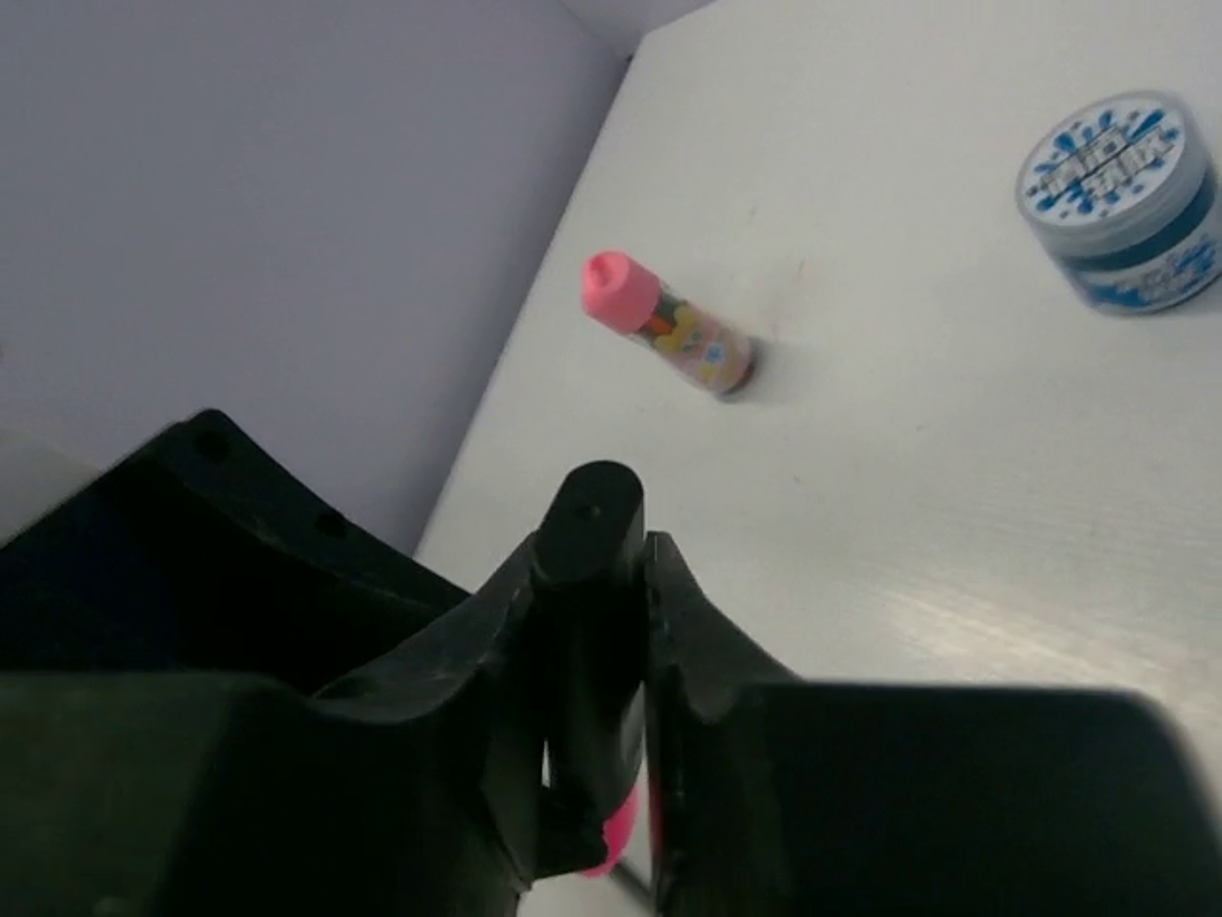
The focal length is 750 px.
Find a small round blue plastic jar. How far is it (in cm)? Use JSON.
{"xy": [1117, 190], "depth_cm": 28.5}
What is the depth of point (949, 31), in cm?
48.3
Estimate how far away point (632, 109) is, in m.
0.779
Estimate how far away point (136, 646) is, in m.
0.138
